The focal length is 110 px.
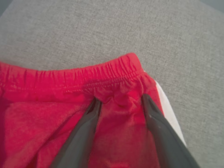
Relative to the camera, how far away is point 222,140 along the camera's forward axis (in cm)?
8.1

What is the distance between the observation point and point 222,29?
11.5 centimetres

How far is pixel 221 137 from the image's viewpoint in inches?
3.21

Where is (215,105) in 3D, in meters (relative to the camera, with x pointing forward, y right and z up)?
(0.090, 0.093, -0.019)

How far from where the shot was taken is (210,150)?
8.0 cm

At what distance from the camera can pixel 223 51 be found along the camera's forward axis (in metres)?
0.10

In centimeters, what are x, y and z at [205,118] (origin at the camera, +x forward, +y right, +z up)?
(8.7, 8.1, -2.9)

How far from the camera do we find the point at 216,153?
7.9cm

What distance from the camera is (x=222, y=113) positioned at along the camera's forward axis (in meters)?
0.09

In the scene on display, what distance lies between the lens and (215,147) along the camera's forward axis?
0.08m

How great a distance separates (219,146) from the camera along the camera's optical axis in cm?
8.0

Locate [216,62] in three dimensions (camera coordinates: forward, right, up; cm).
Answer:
(10.2, 10.5, 2.2)
